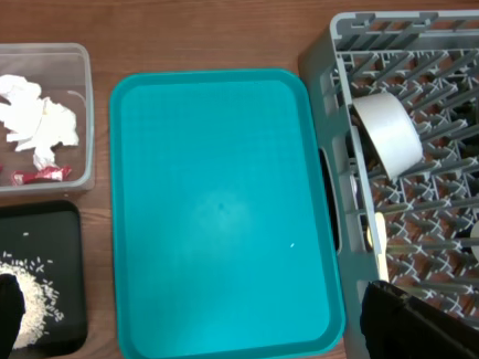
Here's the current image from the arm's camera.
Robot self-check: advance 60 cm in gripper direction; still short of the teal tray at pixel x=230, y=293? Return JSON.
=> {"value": false}
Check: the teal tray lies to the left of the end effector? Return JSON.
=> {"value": false}
